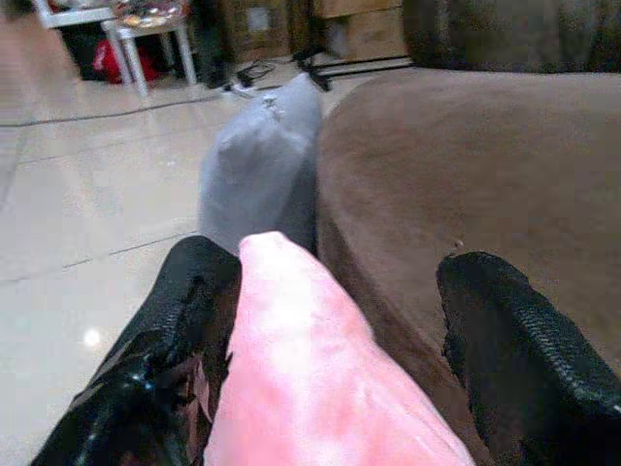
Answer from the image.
Estimate, in the real 3D scene, the distance from point (x=326, y=177) to point (x=243, y=430). (Unit: millimetres)

approx. 206 mm

What's the range from the camera to point (x=243, y=430), in millimetres?

approx. 200 mm

Estimate the distance between the camera and point (x=326, y=177). (Unit: millimetres)

approx. 337 mm

How far does point (x=10, y=346) lie from the point of view of this shot, in millimetres?

approx. 666 mm

In terms of depth, which comes first from the camera: point (x=234, y=281) or point (x=113, y=240)?

point (x=234, y=281)

Where along the depth axis is point (x=503, y=221), counting from the camera, in millimetres?

approx. 230 mm

How far is point (x=113, y=240) away from point (x=10, y=346), in millimetres?

approx. 276 mm

At what distance from the camera does point (x=584, y=189) appear, in millimetres?

approx. 235 mm

